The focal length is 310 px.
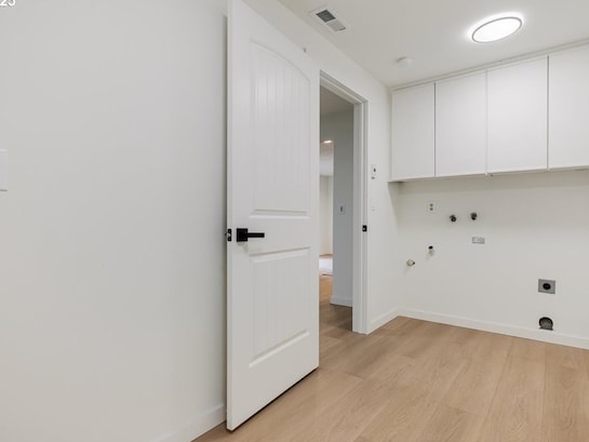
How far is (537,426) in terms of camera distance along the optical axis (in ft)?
4.88

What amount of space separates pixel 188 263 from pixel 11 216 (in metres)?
0.64

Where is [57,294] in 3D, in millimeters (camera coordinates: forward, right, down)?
(1092, -796, 248)

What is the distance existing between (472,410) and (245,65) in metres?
2.19

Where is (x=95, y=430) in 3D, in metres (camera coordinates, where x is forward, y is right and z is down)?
(1.18, -0.73, 0.77)

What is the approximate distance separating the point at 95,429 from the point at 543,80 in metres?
3.50

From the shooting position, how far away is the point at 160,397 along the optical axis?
137cm

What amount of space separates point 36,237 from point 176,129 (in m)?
0.67

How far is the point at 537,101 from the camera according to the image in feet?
7.79

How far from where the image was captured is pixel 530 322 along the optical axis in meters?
2.59

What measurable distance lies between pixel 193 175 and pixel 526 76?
272 cm

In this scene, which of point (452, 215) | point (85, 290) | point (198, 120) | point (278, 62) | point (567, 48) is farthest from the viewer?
point (452, 215)

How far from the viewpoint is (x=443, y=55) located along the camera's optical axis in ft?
8.15

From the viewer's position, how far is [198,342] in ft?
4.96

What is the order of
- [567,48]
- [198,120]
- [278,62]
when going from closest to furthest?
1. [198,120]
2. [278,62]
3. [567,48]

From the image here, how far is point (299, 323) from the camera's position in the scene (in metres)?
1.98

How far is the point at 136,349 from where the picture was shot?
4.22 ft

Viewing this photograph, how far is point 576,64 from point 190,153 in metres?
2.85

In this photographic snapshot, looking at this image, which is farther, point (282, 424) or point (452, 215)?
point (452, 215)

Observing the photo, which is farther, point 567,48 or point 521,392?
point 567,48

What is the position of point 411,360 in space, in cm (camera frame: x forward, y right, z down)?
(225, 87, 103)

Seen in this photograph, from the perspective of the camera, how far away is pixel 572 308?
2.41 m

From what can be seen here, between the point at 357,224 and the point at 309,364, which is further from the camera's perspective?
the point at 357,224
